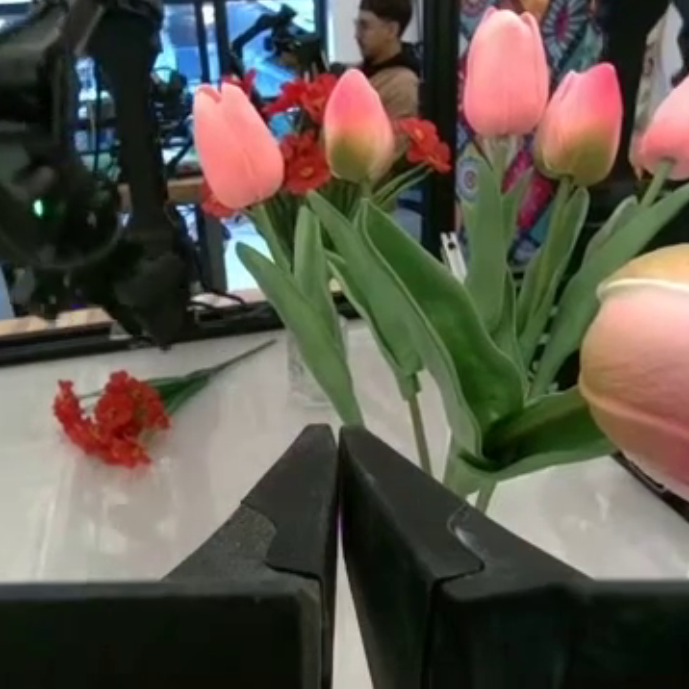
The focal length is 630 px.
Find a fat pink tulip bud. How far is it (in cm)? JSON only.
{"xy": [235, 141], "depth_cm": 23.1}
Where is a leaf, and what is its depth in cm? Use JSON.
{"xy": [324, 360], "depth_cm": 25.9}
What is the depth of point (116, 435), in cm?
58.7
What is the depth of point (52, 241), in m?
0.444
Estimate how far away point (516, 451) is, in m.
0.143
